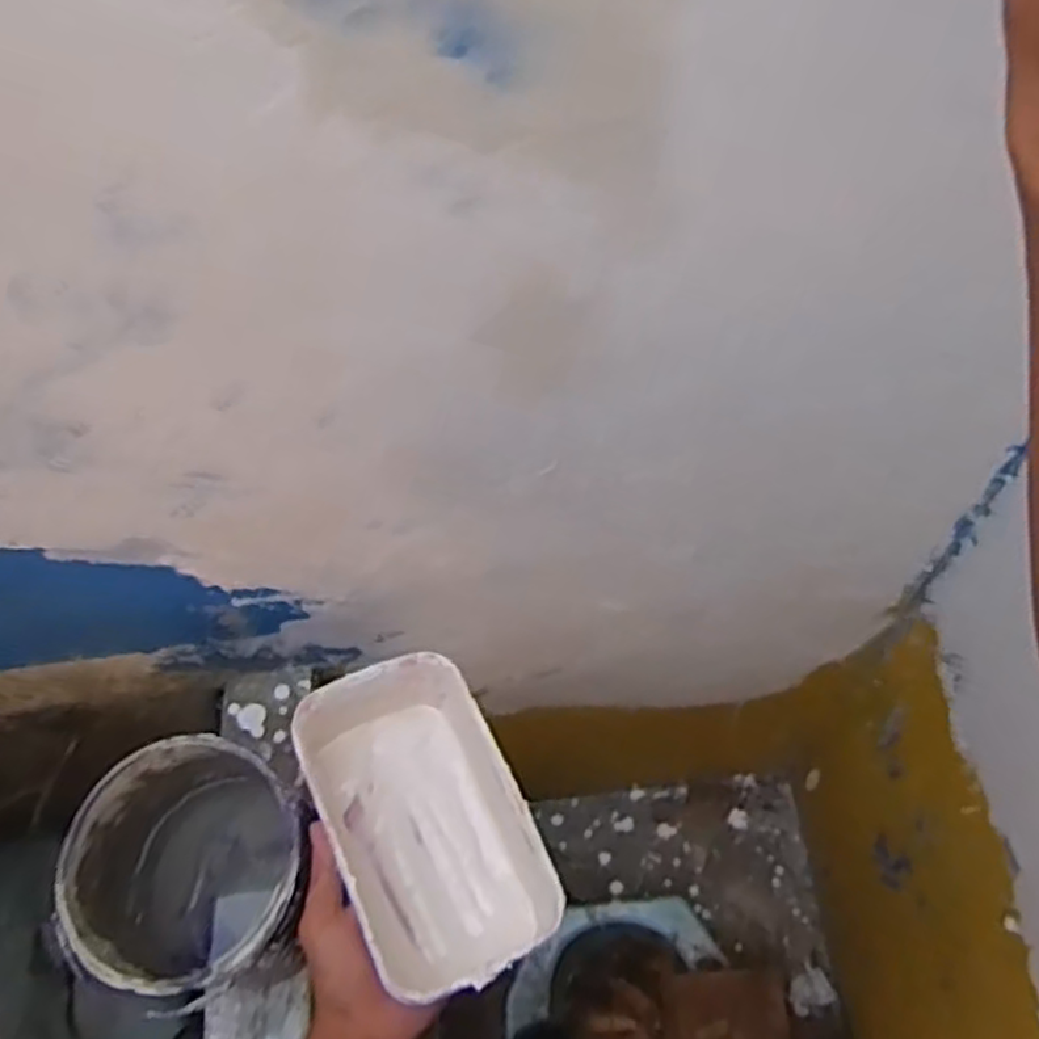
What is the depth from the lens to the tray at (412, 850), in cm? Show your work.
Edge pixels: (366, 666), (492, 982)
Actual size parallel to the image plane ~ 20.9 cm
Size in the image = sqrt((492 - 366)**2 + (982 - 666)**2) = 340 px
Focal length ~ 930 px
Depth = focal length * actual size / size in the image = 930 * 20.9 / 340 = 57.2 cm
